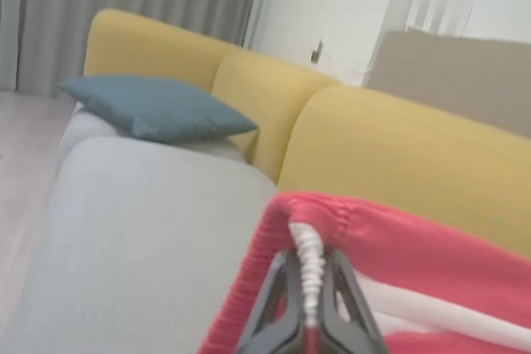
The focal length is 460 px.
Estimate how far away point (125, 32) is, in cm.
235.4
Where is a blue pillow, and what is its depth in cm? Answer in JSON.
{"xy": [153, 107], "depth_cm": 139.4}
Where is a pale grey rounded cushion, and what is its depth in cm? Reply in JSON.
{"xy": [153, 210], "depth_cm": 83.3}
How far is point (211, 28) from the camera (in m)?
3.280
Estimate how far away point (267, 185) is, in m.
1.285
